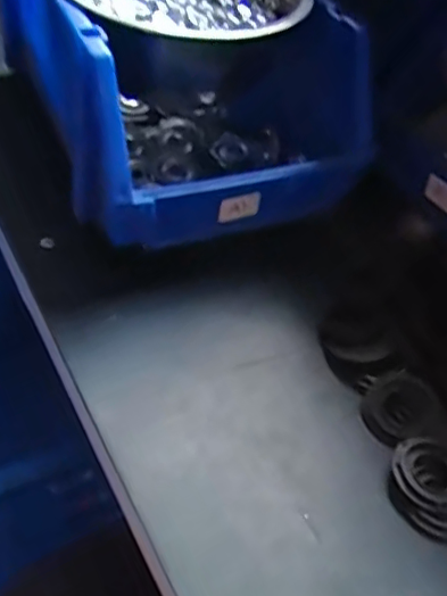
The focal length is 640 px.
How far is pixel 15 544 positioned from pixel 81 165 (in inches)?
14.57

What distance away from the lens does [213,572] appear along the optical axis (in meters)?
0.319

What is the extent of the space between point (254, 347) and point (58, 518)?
30.3 centimetres

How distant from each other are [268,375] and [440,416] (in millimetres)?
103

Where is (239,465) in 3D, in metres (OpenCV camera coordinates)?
(0.008, 0.093, 0.359)

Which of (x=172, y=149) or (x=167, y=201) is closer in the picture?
(x=167, y=201)

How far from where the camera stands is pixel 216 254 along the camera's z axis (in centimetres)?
43.4

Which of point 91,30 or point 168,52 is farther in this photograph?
point 168,52

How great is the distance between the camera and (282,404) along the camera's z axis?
1.294 feet

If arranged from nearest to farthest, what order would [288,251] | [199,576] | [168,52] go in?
1. [199,576]
2. [168,52]
3. [288,251]

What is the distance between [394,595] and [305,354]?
0.488 ft

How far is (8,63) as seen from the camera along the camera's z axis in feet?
2.003

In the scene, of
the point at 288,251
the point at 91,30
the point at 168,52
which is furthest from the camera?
the point at 288,251

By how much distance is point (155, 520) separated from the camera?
0.332 m

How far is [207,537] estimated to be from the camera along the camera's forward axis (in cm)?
32.9

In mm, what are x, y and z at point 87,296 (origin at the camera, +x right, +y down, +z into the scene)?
(-89, -1, 412)

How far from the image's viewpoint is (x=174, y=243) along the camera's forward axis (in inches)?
16.37

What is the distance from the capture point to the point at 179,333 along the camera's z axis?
0.411 m

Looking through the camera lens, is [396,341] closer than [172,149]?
Yes

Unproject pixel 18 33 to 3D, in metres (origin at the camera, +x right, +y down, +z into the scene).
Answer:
(-0.178, -0.230, 0.544)

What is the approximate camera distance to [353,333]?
1.396ft

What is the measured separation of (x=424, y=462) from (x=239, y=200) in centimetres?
19.4

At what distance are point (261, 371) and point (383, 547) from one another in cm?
12.1
